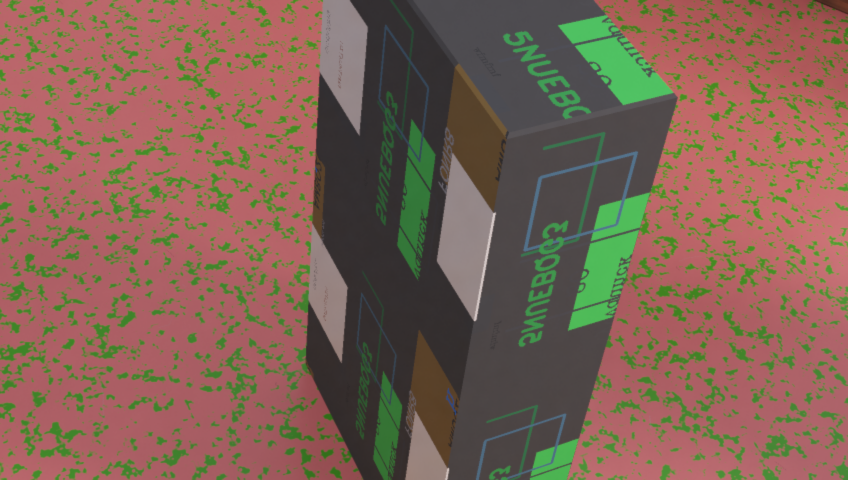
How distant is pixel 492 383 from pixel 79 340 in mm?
173

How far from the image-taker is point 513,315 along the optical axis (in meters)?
0.305

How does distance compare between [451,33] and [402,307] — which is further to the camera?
[402,307]

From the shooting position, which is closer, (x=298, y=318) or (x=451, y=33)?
(x=451, y=33)

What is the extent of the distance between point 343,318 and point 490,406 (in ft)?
0.246

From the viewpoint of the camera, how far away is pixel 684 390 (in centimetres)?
44.8

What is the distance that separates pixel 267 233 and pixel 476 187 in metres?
0.210

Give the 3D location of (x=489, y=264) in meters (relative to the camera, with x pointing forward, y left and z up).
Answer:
(0.288, -0.014, -0.005)

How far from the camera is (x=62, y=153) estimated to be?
0.499m

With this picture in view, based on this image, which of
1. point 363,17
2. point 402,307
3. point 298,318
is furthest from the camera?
point 298,318

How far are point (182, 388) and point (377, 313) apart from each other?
0.098 m

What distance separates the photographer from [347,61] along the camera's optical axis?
1.094 ft

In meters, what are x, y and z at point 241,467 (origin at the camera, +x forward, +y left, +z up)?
(0.411, 0.055, -0.068)

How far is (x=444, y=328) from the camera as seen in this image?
31.7 cm

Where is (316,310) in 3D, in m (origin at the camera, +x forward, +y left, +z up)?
(0.413, 0.032, -0.021)

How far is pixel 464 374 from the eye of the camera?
31.3 centimetres

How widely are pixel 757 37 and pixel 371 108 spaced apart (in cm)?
31.0

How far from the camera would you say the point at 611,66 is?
28.0 centimetres

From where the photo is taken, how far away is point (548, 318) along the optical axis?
1.023ft

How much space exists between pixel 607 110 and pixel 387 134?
6.8cm

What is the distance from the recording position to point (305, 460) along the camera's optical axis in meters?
0.415

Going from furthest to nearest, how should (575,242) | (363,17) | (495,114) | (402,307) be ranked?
(402,307) → (363,17) → (575,242) → (495,114)

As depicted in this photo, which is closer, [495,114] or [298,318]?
[495,114]
